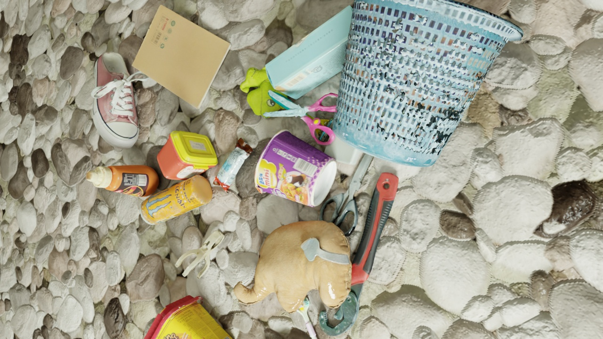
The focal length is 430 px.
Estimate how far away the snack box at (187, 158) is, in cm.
82.2
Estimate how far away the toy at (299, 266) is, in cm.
69.2
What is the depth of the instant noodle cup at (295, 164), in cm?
69.3
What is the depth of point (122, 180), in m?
0.825
